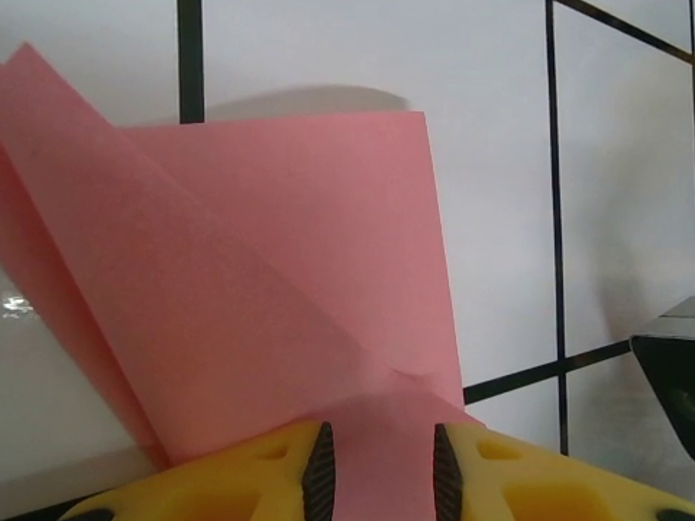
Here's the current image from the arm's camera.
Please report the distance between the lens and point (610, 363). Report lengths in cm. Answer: approximately 16.6 cm
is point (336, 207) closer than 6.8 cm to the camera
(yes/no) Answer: no
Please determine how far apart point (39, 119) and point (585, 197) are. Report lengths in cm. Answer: approximately 13.6 cm
